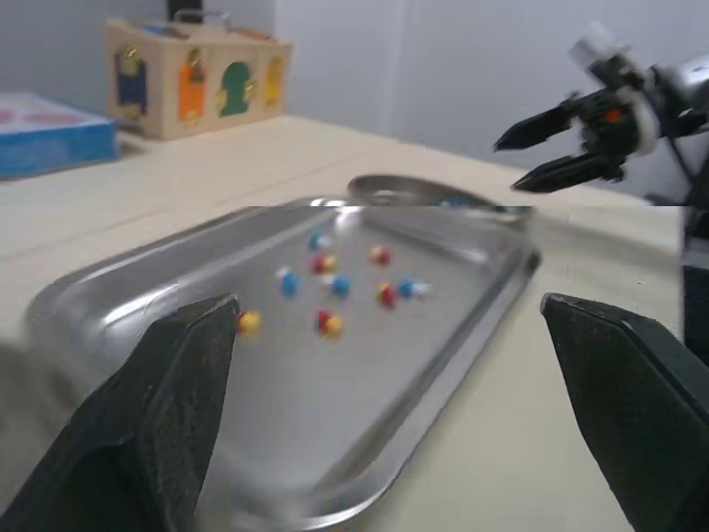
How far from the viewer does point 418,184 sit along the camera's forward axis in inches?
19.66

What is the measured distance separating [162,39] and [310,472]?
610mm

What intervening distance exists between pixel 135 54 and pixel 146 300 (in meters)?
0.51

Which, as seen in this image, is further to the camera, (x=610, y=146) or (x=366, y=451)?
(x=610, y=146)

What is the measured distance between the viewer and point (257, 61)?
2.444ft

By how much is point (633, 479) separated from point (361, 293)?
0.23 metres

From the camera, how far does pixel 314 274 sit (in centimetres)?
31.7

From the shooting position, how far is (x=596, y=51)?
1.214 ft

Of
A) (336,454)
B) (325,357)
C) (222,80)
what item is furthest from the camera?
(222,80)

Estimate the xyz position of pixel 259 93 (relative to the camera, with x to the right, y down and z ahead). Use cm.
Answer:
(-17.3, -30.8, 78.0)

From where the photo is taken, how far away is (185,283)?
280 mm

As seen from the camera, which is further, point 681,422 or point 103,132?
point 103,132

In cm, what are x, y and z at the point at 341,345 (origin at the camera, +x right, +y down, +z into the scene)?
(-0.8, 4.5, 24.7)

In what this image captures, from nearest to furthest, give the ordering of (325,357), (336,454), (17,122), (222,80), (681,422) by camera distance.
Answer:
1. (681,422)
2. (336,454)
3. (325,357)
4. (17,122)
5. (222,80)

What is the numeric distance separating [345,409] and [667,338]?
15.1 cm

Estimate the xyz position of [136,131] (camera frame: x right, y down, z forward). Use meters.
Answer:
(-0.324, -0.198, 0.639)

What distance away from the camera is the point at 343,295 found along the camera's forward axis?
0.968 ft

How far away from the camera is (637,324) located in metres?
0.07

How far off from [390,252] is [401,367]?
0.479ft

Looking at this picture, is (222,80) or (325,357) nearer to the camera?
(325,357)

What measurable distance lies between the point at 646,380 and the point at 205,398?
0.07 meters

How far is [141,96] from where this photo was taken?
2.068 feet

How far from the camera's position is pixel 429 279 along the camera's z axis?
32.7 cm
